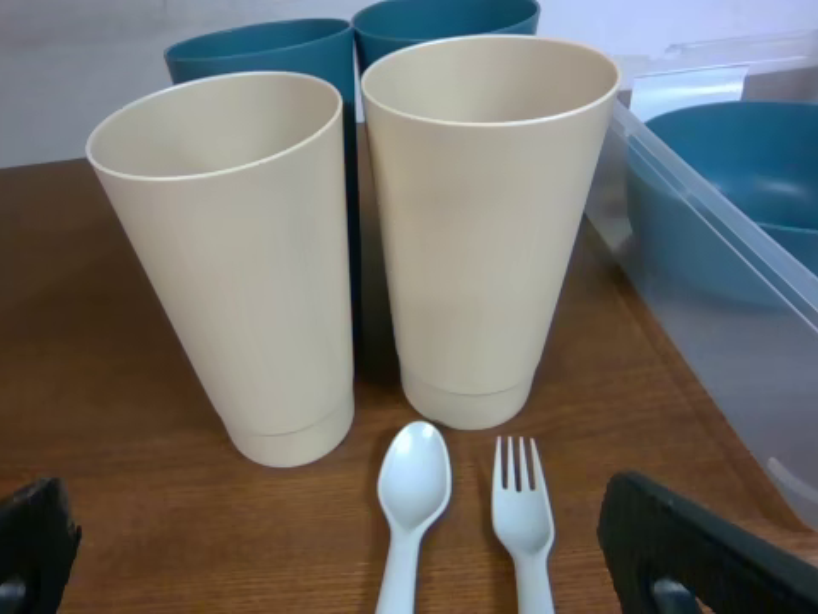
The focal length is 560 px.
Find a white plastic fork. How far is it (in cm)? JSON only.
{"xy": [520, 497], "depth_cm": 24.7}
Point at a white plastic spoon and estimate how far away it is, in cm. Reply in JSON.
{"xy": [414, 476], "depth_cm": 25.7}
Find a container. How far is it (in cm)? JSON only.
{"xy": [781, 350], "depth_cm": 20.3}
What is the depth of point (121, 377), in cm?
34.0
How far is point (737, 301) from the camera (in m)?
0.223
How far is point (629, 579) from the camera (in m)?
0.087
